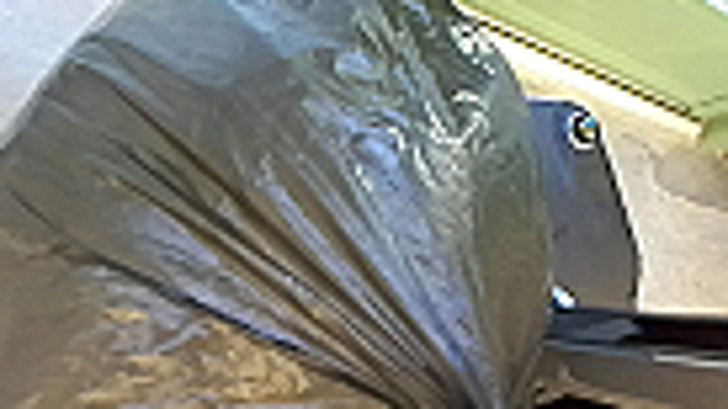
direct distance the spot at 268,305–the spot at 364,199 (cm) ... 4
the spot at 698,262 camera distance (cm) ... 120
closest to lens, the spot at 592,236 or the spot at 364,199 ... spot at 364,199
